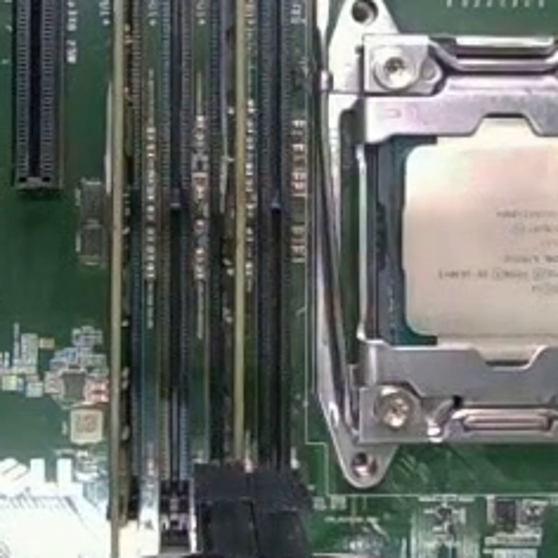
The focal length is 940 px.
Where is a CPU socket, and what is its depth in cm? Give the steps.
Position in the image: (504, 301)
Endpoints: (503, 39), (503, 440)
Size in the image = 440 - 39 = 401 px
True size ≈ 8.2 cm
Distance = focal length · true size / size in the image = 940 · 8.2 / 401 = 19.2 cm
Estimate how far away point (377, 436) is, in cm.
19.1
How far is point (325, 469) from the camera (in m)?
0.195
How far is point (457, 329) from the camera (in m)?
0.189
